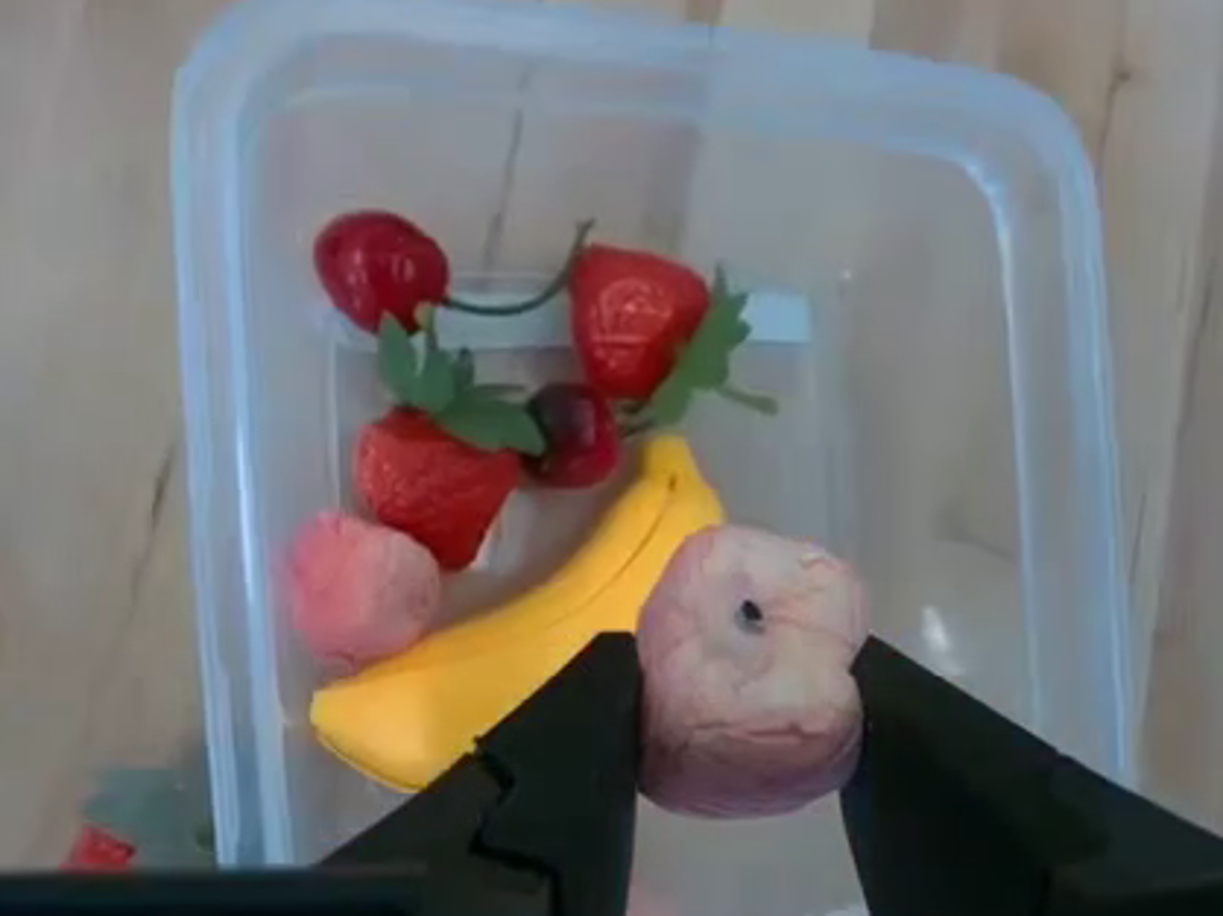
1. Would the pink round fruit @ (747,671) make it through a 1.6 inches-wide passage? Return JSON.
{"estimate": true}
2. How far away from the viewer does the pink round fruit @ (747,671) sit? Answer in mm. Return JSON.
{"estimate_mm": 89}
